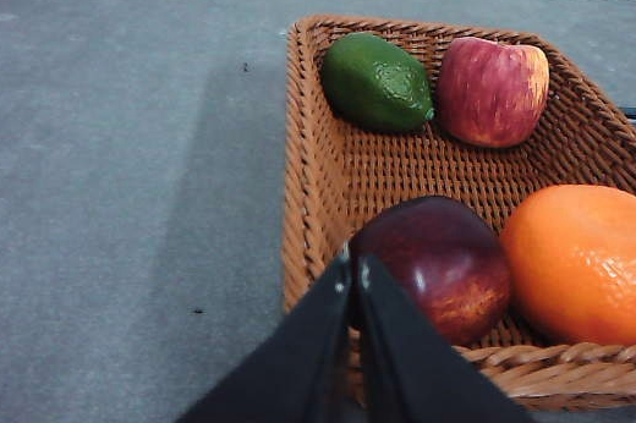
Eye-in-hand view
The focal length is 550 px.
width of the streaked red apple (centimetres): 6.8
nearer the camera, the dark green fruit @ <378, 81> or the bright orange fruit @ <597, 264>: bright orange fruit
